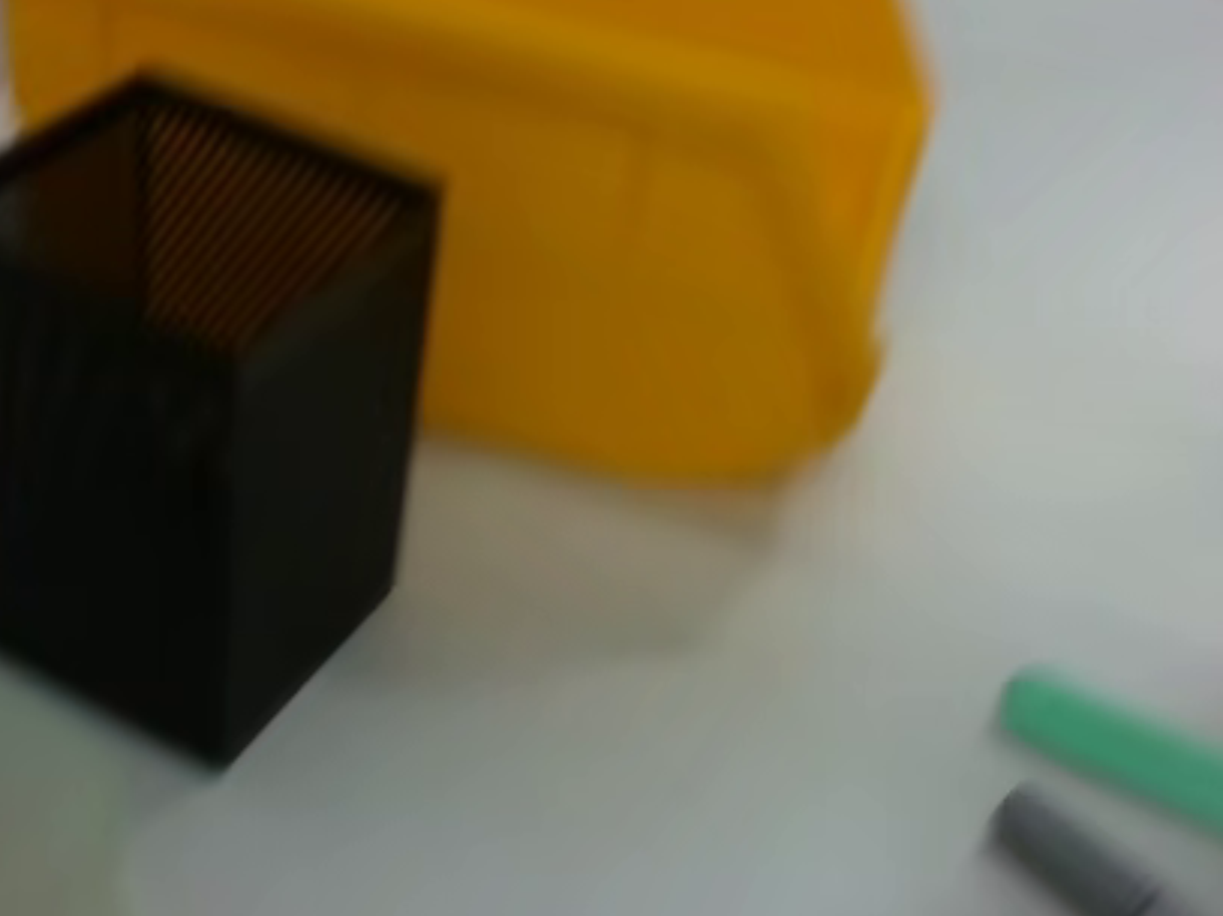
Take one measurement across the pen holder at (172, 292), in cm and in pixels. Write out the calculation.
Actual size ≈ 12.5 cm
Opposite edges: (115, 709), (190, 98)
Size in pixels = √((190 - 115)² + (709 - 98)²) = 616 px
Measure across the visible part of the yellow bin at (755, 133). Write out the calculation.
Actual size ≈ 22.2 cm
Opposite edges: (9, 17), (900, 204)
Size in pixels = √((900 - 9)² + (204 - 17)²) = 910 px
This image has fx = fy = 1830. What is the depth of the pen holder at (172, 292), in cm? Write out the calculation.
Depth = focal length × actual size / size in pixels = 1830 × 12.5 / 616 = 37.1 cm
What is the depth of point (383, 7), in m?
0.383
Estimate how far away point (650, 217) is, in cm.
39.9
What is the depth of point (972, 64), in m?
0.669
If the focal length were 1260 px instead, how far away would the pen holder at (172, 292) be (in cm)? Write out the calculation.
Depth = focal length × actual size / size in pixels = 1260 × 12.5 / 616 = 25.6 cm
